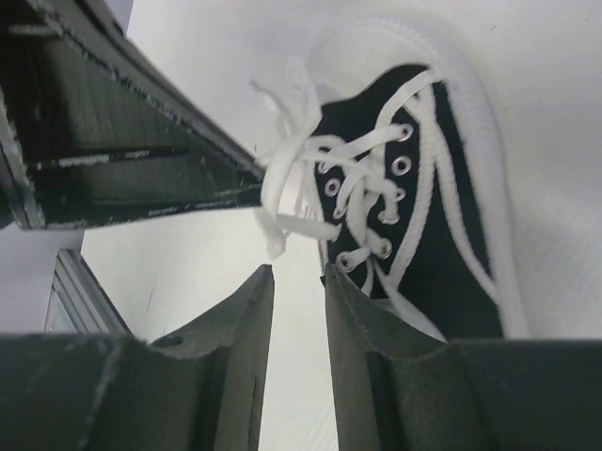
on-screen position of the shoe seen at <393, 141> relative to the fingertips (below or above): above
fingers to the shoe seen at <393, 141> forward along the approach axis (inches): 2
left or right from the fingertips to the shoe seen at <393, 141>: right
